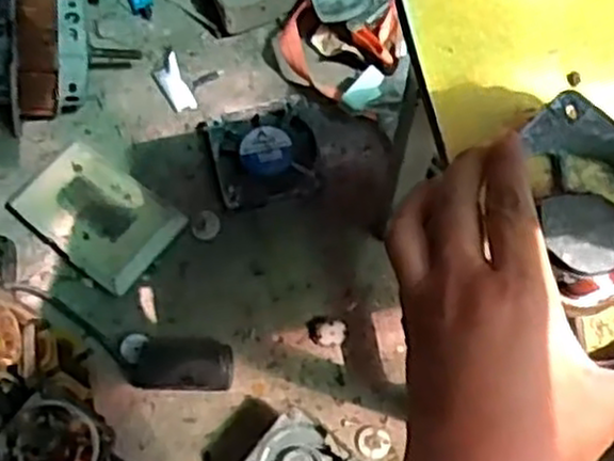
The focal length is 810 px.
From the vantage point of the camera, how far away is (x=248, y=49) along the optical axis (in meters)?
0.903

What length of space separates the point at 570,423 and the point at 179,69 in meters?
0.686

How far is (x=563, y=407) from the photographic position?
0.980ft

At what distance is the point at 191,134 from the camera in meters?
0.875

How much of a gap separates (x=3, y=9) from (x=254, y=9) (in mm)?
251

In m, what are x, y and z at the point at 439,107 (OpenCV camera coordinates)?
(0.066, -0.061, 0.401)

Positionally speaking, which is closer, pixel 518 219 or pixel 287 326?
pixel 518 219

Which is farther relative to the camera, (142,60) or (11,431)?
(142,60)

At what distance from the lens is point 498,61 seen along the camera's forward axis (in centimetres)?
41.0

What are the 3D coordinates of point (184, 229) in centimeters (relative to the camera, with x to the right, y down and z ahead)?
(-12.4, -0.1, 83.0)

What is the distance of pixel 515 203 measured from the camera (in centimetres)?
33.3

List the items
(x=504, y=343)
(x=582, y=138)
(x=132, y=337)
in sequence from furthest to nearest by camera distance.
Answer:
(x=132, y=337)
(x=582, y=138)
(x=504, y=343)

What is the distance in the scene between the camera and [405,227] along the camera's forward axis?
348 millimetres

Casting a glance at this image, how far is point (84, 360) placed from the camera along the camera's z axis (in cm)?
80.2

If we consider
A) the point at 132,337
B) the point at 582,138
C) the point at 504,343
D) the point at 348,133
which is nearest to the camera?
the point at 504,343

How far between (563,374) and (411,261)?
2.98 inches

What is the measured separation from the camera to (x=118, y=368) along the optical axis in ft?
2.641

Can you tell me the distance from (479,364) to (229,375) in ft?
1.621

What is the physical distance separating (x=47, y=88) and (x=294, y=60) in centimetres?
25.3

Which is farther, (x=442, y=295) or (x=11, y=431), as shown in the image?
(x=11, y=431)

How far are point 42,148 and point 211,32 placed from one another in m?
0.224

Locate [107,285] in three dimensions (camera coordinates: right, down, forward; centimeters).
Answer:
(-19.6, 5.4, 80.0)

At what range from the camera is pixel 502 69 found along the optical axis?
409mm
